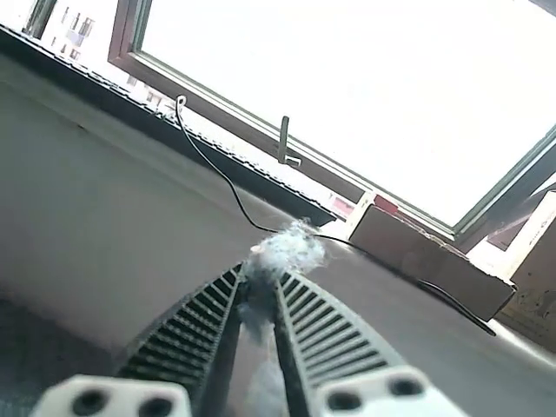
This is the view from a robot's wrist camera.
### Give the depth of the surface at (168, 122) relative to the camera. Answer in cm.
approximately 40.6cm

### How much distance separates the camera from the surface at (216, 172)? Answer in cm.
approximately 41.5cm

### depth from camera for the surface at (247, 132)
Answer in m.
approximately 0.774m

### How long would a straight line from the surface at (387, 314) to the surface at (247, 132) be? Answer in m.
approximately 0.453m

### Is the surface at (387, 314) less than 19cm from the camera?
nope

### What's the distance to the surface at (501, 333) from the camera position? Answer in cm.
approximately 46.9cm

